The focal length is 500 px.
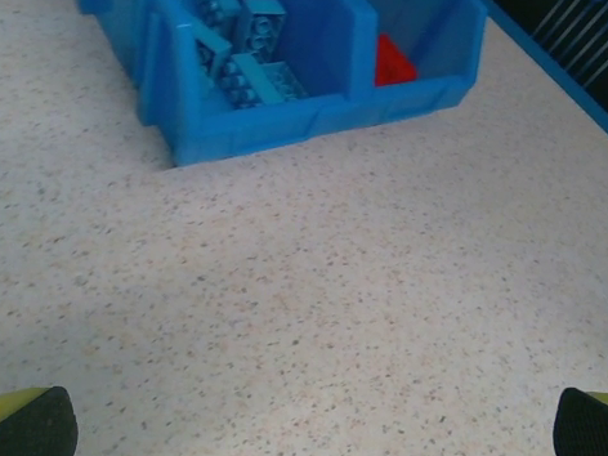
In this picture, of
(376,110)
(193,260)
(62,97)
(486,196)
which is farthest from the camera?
(486,196)

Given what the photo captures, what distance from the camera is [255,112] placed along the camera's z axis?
355 millimetres

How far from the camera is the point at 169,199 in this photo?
357 millimetres

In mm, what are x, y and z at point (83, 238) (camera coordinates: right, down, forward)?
(-140, 7, 317)

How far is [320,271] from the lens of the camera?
0.366 m

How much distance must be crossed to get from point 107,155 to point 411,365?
0.261 metres

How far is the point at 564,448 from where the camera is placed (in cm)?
8.9

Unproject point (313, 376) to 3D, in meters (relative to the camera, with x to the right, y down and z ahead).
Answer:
(0.006, 0.094, 0.317)

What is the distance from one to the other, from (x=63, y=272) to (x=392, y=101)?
28.7 cm

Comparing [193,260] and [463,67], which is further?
[463,67]

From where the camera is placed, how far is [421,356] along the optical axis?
35.3 cm

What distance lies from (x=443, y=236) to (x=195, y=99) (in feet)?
0.779

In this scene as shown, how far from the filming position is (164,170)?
0.369m

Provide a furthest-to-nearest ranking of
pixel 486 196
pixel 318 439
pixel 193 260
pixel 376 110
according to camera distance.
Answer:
pixel 486 196 > pixel 376 110 > pixel 193 260 > pixel 318 439

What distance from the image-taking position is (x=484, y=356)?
37.2cm

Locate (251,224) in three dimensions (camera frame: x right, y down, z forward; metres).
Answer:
(-0.038, -0.002, 0.369)

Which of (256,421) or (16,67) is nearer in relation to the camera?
(256,421)

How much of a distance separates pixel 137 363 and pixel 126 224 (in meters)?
0.096

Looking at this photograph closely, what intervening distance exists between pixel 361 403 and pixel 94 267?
7.39 inches

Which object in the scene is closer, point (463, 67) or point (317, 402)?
point (317, 402)

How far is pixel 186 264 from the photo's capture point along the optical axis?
33.2cm

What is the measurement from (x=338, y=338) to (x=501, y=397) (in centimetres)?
12.9

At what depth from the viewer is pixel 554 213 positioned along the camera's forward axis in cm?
50.4
